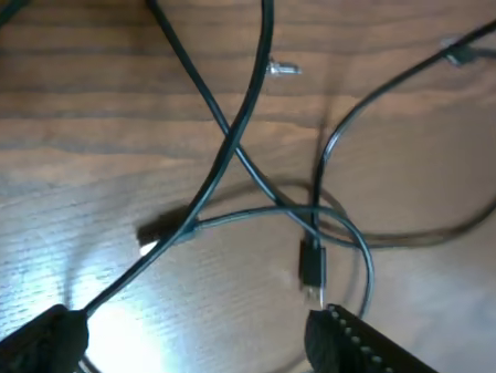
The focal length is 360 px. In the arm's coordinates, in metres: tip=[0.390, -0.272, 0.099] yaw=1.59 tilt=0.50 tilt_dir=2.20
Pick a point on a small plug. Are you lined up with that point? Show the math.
Small plug: at (312, 256)
Going straight down, the gripper lands at: (114, 231)
Gap right in the image ≈ 0.128 m
Gap up in the image ≈ -0.027 m
Image right, in the arm's axes = (cos(yaw), sin(yaw)) = (cos(1.59), sin(1.59)) = (-0.019, 1.000)
Image up, in the arm's axes = (-sin(yaw), cos(yaw)) = (-1.000, -0.019)
Move = gap right × image right + gap up × image up = 0.128 × (-0.019, 1.000) + (-0.027) × (-1.000, -0.019) = (0.025, 0.129) m
Target = tip + move = (0.390, -0.272) + (0.025, 0.129) = (0.415, -0.143) m
Length of the move = √(0.025² + 0.129²) = 0.131 m
Lined up (within 0.02 m)? 0.131 ≥ 0.02, so no
